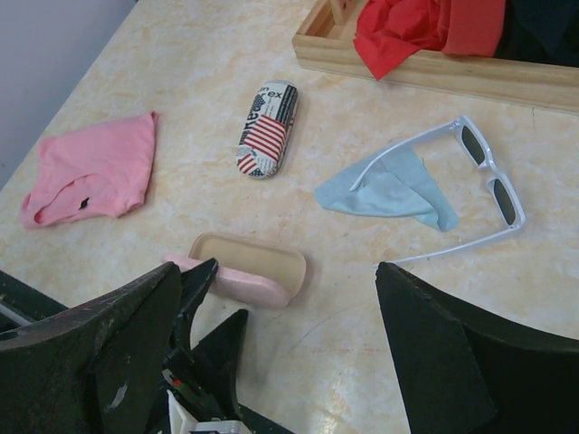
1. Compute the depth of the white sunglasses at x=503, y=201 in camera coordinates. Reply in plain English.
That's 14.4 inches.
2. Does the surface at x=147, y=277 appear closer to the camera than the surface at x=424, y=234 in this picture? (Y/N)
Y
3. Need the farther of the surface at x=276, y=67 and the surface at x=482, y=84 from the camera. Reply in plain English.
The farther one is the surface at x=276, y=67.
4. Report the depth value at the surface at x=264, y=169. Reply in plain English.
18.6 inches, roughly.
